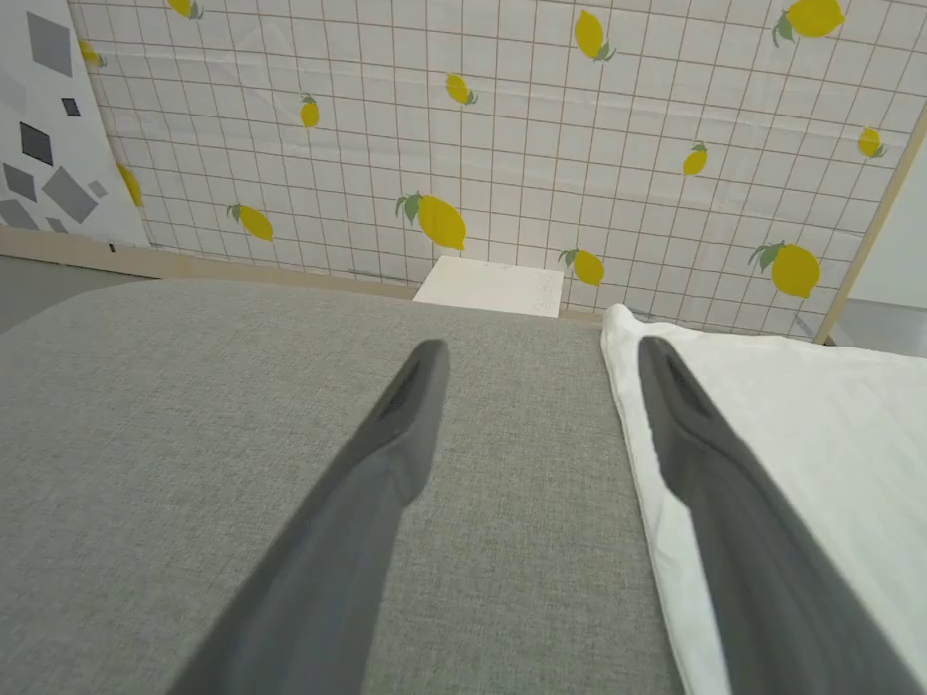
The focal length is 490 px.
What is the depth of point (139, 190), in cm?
88.6
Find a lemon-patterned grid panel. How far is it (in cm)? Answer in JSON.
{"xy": [527, 127], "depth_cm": 74.1}
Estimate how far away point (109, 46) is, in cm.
74.3
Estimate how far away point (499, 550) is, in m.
0.188
